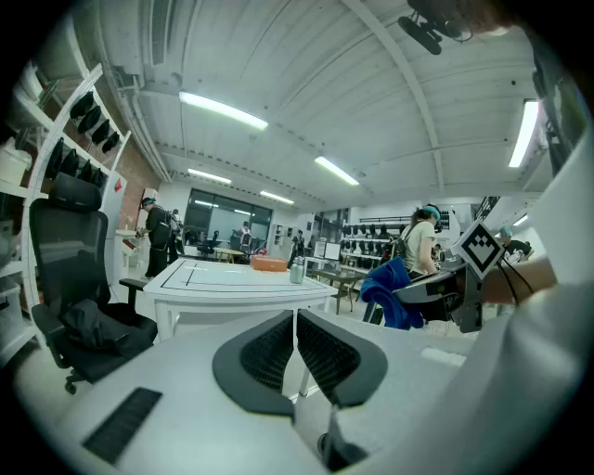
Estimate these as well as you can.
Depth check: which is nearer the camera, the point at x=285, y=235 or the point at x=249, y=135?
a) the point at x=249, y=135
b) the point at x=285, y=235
a)
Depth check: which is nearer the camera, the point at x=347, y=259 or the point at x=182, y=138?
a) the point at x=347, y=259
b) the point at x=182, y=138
b)
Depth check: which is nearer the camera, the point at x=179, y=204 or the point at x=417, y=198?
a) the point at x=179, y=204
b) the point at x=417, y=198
b)
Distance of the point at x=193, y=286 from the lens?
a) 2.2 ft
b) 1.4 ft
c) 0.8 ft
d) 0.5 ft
b)
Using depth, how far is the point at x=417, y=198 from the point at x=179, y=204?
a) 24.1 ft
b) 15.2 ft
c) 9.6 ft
a)
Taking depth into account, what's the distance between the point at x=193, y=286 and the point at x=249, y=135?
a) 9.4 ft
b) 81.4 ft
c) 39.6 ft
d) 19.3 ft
a)
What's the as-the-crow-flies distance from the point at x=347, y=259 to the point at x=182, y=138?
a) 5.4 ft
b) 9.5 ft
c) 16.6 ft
c)
